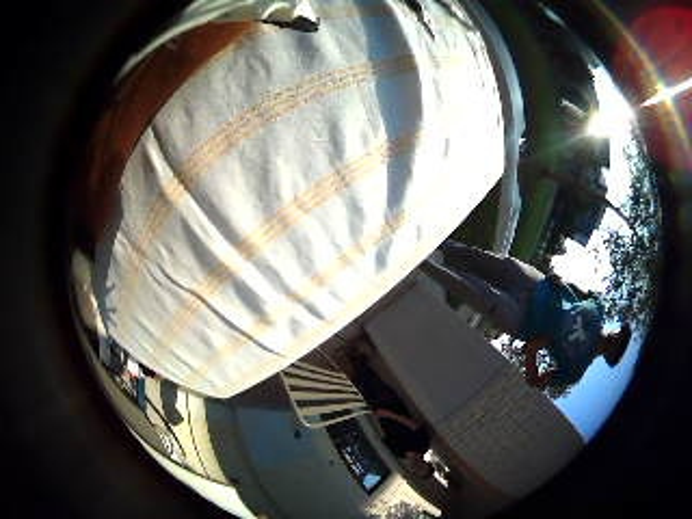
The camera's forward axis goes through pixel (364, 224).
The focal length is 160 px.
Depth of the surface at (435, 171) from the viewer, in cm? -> Its depth is about 15.8 cm.
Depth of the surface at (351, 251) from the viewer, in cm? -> It's 14.9 cm away.
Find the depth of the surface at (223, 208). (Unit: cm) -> Its depth is about 8.3 cm.
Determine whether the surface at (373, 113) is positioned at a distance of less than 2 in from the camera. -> no
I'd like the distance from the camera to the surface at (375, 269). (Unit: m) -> Roughly 0.175 m from the viewpoint.
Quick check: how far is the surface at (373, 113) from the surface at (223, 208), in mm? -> They're about 123 mm apart.
